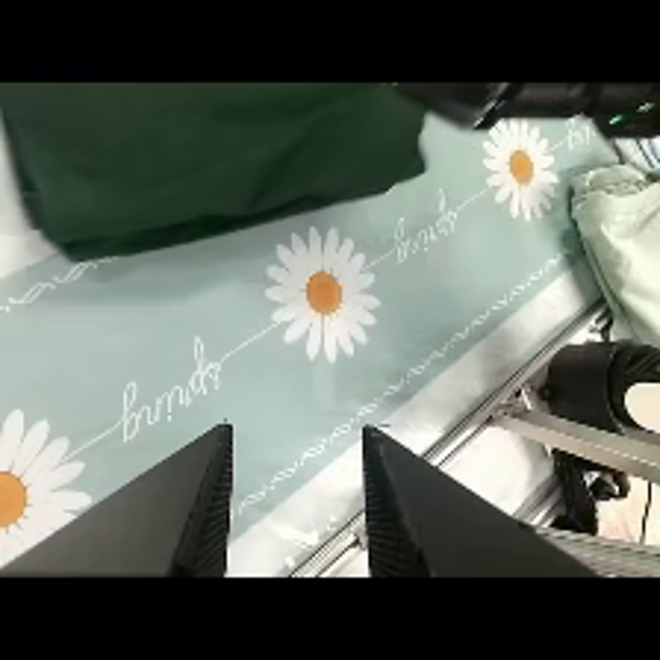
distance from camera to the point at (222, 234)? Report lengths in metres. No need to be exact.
That's 0.58 metres.
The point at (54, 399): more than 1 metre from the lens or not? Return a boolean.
False
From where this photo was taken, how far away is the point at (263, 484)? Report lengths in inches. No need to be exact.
The point at (263, 484) sits about 22 inches away.
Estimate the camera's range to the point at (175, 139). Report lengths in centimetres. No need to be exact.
About 54 centimetres.
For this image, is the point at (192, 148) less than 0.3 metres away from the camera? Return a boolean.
False
